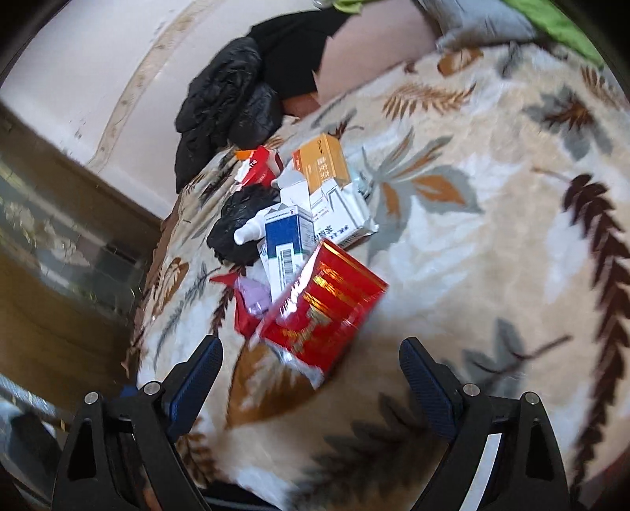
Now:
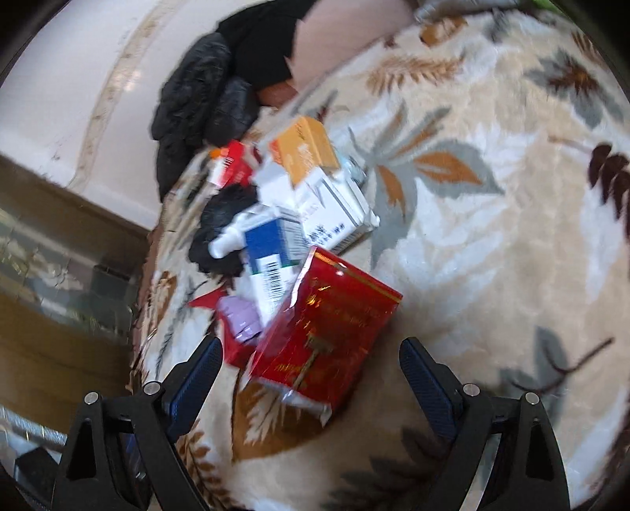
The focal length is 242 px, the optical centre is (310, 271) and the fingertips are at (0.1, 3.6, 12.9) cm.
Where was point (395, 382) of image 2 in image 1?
[378, 353]
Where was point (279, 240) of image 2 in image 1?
[295, 232]
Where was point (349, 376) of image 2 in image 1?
[340, 345]
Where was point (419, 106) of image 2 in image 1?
[424, 134]
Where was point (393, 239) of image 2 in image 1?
[387, 243]
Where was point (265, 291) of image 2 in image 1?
[278, 272]
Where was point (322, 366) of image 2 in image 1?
[318, 336]
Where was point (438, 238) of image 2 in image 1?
[423, 244]
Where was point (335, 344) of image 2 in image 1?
[331, 318]
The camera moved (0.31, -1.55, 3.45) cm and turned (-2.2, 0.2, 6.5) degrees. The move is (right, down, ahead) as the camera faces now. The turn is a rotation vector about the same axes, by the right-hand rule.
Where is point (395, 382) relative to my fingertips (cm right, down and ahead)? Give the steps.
In image 1: (378, 353)
Lens distortion: too large to triangulate
Estimated depth ~ 11.4 cm
Right of the camera ~ 4.5 cm
Down from the camera ~ 6.0 cm
From the fingertips = (right, down, depth) - fingertips = (4.5, 6.0, 11.4) - (0.1, 3.6, 12.9) = (4.4, 2.4, -1.5) cm
Would closing now pinch that exact spot? no
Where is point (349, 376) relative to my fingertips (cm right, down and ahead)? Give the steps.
In image 1: (340, 345)
Lens distortion: too large to triangulate
Estimated depth ~ 11.6 cm
Right of the camera ~ 2.0 cm
Down from the camera ~ 5.5 cm
From the fingertips = (right, down, depth) - fingertips = (2.0, 5.5, 11.6) - (0.1, 3.6, 12.9) = (1.9, 1.9, -1.3) cm
Would closing now pinch that exact spot? maybe
